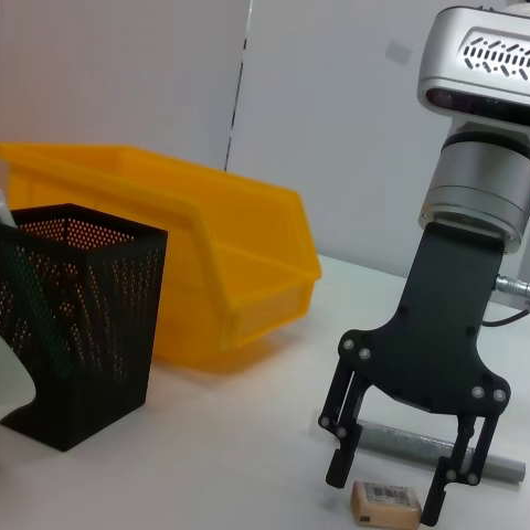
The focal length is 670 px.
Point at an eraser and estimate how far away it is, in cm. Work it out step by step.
Pixel: (385, 501)
Endpoints: (350, 502), (421, 511)
Size in pixels = sqrt((421 - 350)**2 + (511 - 502)**2) = 72 px
Actual size ~ 3.6 cm
Depth = focal length * actual size / size in pixels = 670 * 3.6 / 72 = 33.5 cm
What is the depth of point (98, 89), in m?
0.63
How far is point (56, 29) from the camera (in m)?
0.56
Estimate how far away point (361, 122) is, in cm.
83.8
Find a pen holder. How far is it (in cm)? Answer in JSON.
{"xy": [66, 320], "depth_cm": 33.4}
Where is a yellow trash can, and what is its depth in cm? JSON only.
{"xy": [181, 253], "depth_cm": 44.2}
